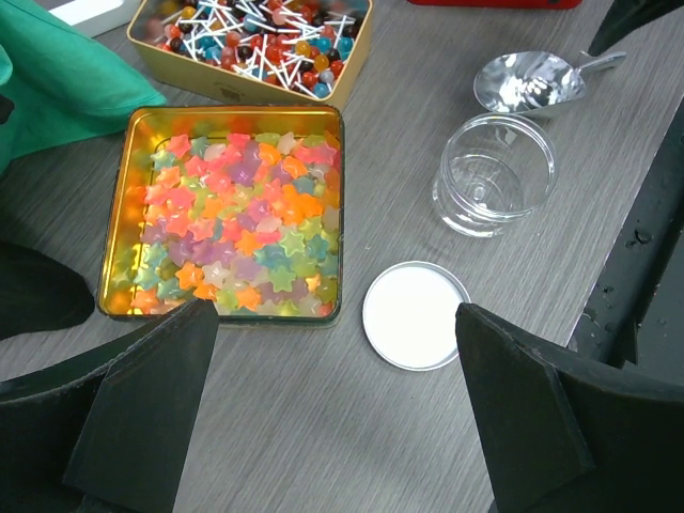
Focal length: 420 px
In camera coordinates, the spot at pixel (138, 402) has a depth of 3.6 inches.
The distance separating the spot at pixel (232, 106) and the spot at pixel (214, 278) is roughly 5.4 inches.
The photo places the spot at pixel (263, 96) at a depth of 14.0 inches.
